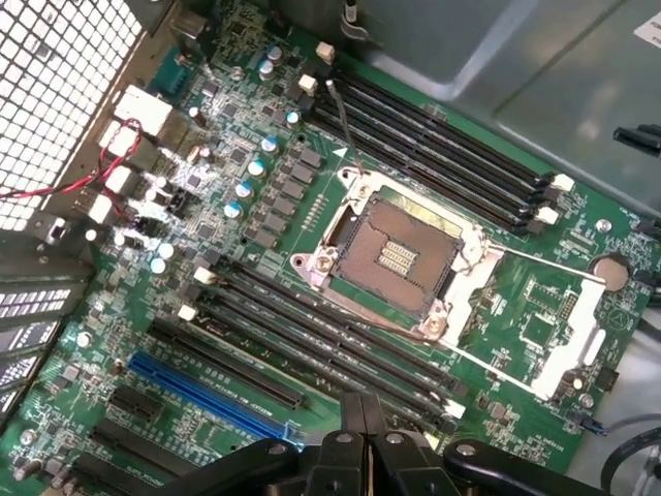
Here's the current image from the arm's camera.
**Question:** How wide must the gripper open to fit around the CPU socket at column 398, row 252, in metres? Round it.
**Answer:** 0.09 m

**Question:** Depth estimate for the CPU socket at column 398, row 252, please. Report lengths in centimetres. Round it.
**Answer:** 23 cm

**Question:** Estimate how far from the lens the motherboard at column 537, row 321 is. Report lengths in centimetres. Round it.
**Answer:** 23 cm

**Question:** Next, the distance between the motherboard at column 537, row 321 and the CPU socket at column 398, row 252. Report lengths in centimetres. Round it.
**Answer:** 9 cm

